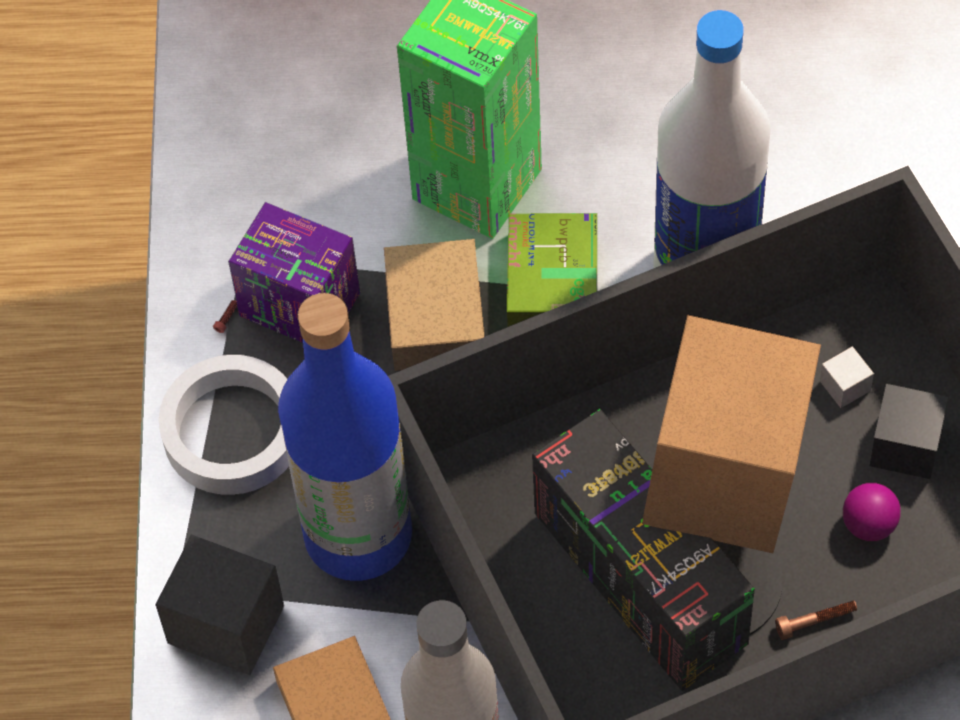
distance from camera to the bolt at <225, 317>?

214 cm

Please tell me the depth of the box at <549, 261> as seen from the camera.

213 cm

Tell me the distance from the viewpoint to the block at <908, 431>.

204 cm

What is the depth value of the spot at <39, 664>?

269 cm

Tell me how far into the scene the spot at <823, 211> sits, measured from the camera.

204 cm

